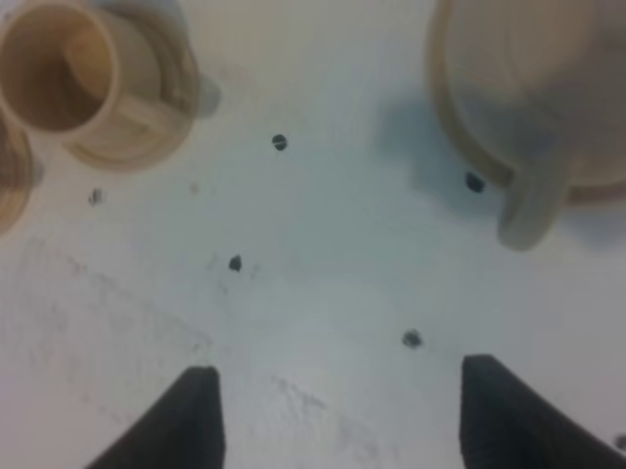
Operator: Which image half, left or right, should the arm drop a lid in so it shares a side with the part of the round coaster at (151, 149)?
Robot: left
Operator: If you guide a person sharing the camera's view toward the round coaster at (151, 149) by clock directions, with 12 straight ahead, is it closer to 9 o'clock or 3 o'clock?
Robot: 9 o'clock
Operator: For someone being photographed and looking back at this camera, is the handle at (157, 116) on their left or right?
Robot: right
